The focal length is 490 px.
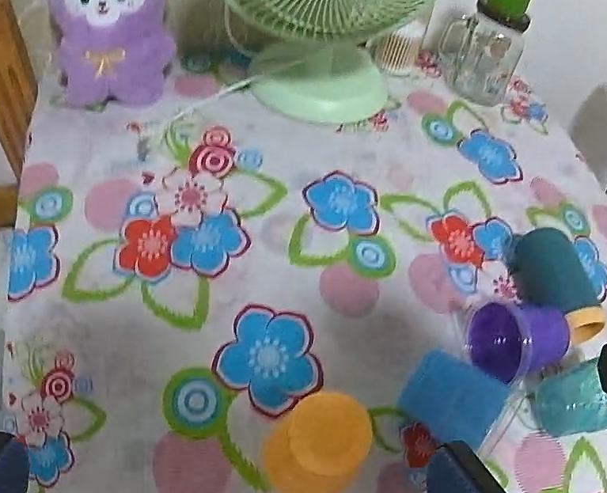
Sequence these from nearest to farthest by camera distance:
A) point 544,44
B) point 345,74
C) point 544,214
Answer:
point 544,214
point 345,74
point 544,44

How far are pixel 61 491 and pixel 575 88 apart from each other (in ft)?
3.469

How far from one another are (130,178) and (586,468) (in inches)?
20.68

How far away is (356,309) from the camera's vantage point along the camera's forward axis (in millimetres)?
417

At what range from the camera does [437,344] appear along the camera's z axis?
1.339 ft

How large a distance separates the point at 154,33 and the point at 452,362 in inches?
17.71

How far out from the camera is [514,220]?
20.10 inches

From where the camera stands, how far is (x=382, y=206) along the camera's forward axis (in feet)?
1.609

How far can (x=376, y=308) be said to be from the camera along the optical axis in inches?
16.55

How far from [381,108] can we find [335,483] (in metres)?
0.450

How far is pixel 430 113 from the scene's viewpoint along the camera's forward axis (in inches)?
23.56

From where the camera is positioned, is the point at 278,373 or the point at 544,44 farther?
the point at 544,44

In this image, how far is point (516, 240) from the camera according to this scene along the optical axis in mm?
493

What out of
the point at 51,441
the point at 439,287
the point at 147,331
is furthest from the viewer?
the point at 439,287

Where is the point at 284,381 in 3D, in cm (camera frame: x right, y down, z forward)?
(-1.4, 10.6, 37.1)

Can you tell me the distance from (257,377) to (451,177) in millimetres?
318

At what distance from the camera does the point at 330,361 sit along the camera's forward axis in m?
0.386

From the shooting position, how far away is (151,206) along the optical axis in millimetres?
453

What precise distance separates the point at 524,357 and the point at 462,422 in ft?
0.238

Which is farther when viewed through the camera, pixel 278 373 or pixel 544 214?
pixel 544 214

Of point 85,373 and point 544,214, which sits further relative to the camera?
point 544,214

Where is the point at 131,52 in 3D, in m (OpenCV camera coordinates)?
(-0.180, -0.219, 0.483)

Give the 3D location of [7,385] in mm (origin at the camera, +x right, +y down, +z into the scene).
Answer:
(-238, 111, 330)
